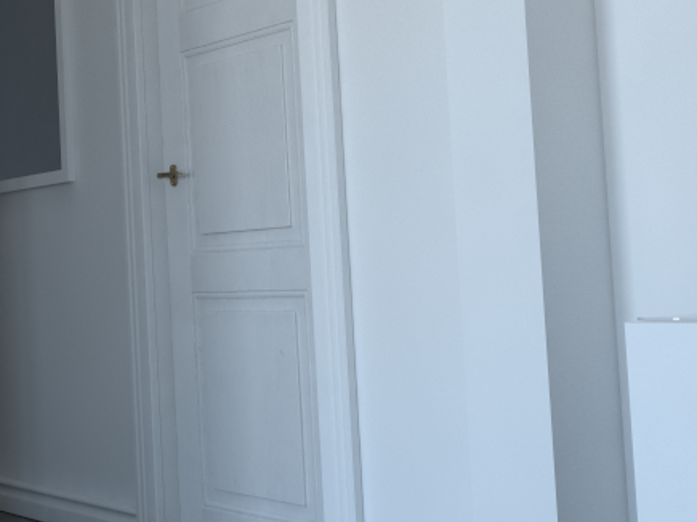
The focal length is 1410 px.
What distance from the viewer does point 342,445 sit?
11.6 feet

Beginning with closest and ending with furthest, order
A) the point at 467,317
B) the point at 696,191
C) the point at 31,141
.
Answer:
the point at 696,191 → the point at 467,317 → the point at 31,141

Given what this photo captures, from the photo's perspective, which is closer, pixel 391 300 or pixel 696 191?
pixel 696 191

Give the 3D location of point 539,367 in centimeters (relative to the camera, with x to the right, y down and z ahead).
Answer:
(36, 20, 279)

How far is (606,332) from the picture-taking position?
2877 millimetres

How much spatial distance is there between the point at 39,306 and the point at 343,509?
1717mm

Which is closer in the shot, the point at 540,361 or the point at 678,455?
the point at 678,455

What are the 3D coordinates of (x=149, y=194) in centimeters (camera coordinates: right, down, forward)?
(-60, -20, 423)

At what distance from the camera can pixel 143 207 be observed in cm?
421

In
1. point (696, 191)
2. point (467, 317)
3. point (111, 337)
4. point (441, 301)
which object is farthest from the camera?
point (111, 337)

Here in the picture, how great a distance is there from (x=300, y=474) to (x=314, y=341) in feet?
1.37

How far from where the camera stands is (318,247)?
3.56 m

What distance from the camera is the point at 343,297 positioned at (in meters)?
3.50

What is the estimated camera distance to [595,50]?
2893mm

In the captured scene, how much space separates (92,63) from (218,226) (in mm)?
822

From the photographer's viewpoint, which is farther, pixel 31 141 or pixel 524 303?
pixel 31 141

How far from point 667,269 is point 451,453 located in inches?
29.1

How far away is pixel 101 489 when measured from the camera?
4518 millimetres

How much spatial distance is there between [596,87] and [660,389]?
0.94 metres

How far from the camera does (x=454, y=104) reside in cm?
293

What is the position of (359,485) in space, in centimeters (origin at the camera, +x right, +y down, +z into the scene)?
(2, 55, 351)

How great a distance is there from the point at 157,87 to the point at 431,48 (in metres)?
1.25

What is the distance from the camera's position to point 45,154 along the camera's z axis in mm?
4696
